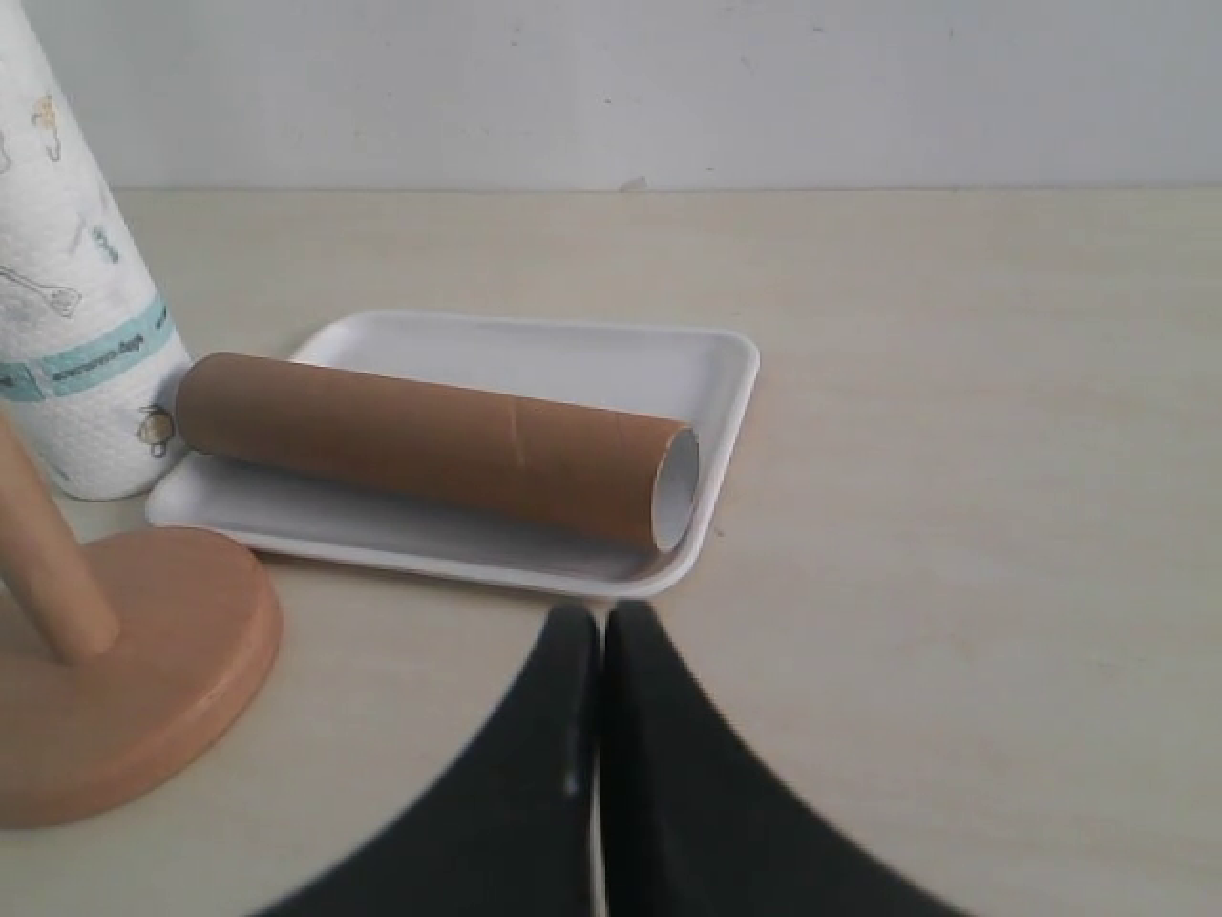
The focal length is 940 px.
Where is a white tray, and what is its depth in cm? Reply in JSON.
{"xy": [684, 373], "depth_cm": 49.3}
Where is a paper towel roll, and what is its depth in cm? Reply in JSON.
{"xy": [96, 358], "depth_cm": 43.9}
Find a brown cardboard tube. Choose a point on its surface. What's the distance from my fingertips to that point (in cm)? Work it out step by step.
Where the fingertips would meet: pixel (603, 668), depth ≈ 12.0 cm
Brown cardboard tube: pixel (596, 472), depth ≈ 35.7 cm
Forward = object depth - fingertip depth = 35.7 - 12.0 = 23.7 cm
Right of the fingertips ≈ -0.4 cm
Down from the fingertips ≈ -1.1 cm
Distance = sqrt(forward^2 + right^2 + down^2) = sqrt(23.7^2 + (-0.4)^2 + (-1.1)^2) = 23.7 cm
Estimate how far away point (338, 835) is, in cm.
30.5
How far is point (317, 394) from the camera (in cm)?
42.5
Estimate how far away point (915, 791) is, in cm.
29.2
